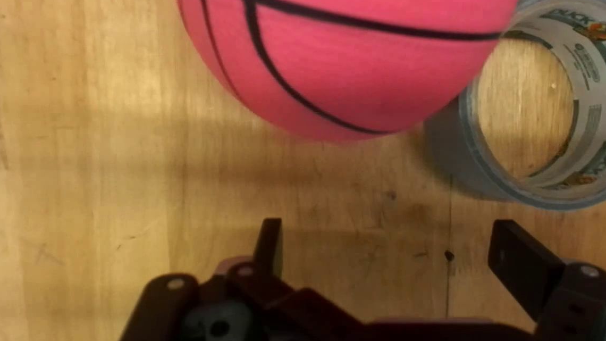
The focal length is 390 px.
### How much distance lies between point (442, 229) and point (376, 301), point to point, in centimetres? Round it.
approx. 5 cm

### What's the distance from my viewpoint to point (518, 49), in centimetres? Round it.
approx. 20 cm

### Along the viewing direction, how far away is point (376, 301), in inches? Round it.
approx. 8 in

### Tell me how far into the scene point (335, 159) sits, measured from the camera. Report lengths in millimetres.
approx. 208 mm

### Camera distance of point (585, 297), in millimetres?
approx. 95 mm

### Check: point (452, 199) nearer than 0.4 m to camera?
yep

